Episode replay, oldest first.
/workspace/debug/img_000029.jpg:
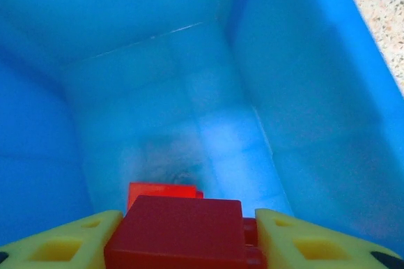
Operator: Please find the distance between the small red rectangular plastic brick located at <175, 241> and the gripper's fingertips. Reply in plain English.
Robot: 2.0 centimetres.
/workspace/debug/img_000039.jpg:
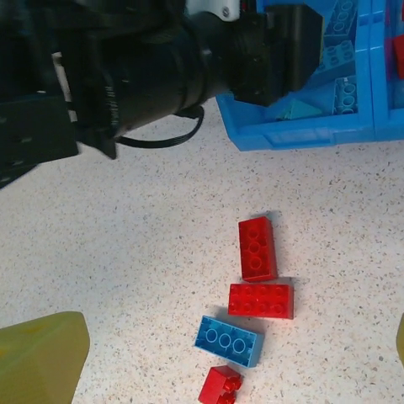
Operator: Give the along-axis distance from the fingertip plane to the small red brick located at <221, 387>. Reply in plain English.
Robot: About 12.6 centimetres.
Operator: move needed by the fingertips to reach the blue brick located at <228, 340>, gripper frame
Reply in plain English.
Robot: Head 1.0 centimetres left, 19.0 centimetres down and 16.3 centimetres forward.
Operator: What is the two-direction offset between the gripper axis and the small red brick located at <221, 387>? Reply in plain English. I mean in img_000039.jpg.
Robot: Go 1.6 centimetres left and 20.9 centimetres down.
